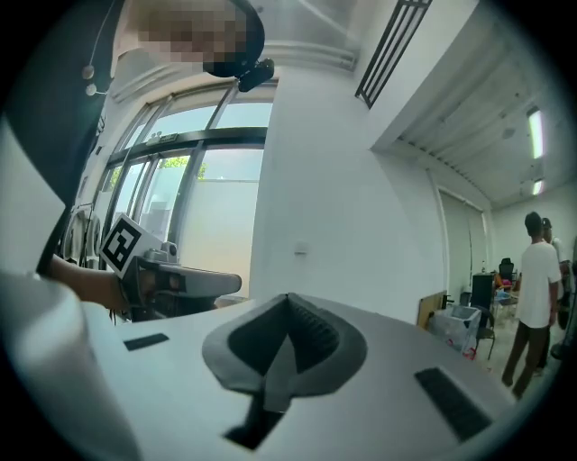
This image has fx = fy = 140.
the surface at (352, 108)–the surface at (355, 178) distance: 1.287m
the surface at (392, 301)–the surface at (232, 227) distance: 1.667m
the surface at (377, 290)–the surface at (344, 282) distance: 0.332m
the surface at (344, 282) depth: 0.979m
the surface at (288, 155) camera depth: 1.172m
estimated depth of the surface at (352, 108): 1.436m
